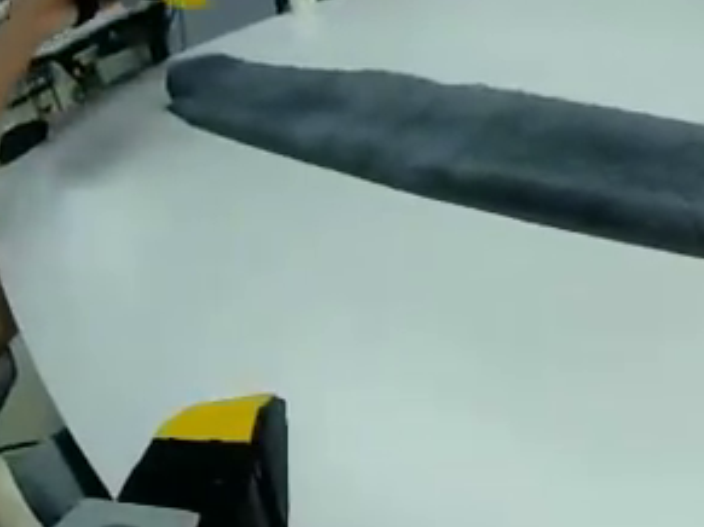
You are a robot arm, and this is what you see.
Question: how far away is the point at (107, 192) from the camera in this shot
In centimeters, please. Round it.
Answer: 44 centimeters

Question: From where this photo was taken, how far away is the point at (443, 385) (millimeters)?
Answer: 208 millimeters

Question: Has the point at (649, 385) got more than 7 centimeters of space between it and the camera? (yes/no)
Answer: yes

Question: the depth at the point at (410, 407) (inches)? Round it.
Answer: 8 inches

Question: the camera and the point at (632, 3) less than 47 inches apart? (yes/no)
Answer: yes

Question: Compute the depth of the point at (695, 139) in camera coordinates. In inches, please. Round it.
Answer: 11 inches

